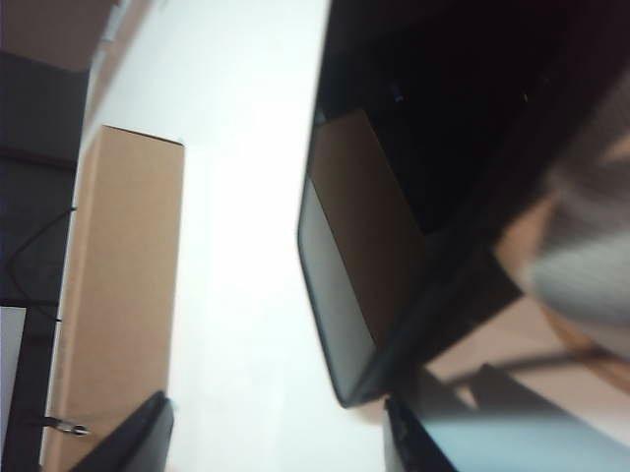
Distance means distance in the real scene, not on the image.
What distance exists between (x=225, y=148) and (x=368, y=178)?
22.0cm

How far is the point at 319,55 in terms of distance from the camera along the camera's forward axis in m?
0.236

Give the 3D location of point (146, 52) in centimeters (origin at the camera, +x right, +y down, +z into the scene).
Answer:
(-22.0, -22.9, 56.6)

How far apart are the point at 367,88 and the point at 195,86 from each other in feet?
1.042

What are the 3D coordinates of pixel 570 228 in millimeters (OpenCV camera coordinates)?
(37, -1, 67)

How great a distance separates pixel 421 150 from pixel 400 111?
0.041 feet

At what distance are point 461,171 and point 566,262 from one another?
22 mm

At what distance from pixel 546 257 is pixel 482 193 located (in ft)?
0.046

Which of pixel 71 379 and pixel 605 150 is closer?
pixel 605 150

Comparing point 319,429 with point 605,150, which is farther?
point 319,429

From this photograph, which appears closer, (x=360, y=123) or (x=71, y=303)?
(x=360, y=123)

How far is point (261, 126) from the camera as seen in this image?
27.5cm

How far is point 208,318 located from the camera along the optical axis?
11.61 inches

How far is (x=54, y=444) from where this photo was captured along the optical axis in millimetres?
293

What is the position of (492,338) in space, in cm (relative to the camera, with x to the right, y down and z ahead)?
(5.0, 3.1, 13.2)

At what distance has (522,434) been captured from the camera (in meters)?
0.121

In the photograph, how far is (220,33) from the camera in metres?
0.361

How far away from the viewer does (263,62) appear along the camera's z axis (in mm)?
289

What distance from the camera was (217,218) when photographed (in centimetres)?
30.8

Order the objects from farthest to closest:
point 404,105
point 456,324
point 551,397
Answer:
point 456,324 → point 551,397 → point 404,105

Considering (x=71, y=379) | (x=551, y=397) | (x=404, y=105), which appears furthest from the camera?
(x=71, y=379)

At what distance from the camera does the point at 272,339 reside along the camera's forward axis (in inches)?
8.98

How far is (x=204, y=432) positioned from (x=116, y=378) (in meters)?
0.086
